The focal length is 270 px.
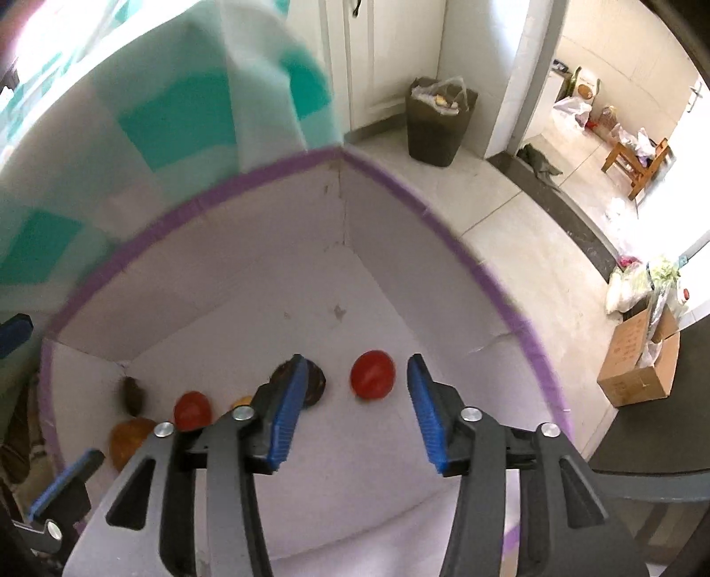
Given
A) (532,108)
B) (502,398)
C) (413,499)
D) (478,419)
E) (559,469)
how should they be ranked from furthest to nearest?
(532,108)
(413,499)
(502,398)
(478,419)
(559,469)

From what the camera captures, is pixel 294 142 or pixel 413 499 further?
pixel 413 499

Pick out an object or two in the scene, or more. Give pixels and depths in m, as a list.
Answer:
- white box (466,266): 0.131 m

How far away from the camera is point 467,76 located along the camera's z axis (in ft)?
2.298

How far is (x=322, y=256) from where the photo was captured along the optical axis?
25.3 centimetres

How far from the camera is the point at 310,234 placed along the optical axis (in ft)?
0.738

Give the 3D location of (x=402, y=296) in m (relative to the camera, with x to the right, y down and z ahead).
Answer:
(0.035, 0.002, 0.210)

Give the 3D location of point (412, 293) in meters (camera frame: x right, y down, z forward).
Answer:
(0.040, -0.001, 0.195)

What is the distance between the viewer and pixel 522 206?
83.7cm

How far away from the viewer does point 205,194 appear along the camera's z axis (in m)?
0.145

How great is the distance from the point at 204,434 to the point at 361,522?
172 millimetres

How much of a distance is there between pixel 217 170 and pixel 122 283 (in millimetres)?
115

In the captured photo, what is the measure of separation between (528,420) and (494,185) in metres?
0.987

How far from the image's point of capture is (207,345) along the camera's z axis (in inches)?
8.67

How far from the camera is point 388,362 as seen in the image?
19.2 centimetres

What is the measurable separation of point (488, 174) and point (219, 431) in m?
1.115

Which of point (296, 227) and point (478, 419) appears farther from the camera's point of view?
point (296, 227)

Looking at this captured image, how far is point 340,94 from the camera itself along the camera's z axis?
0.717m
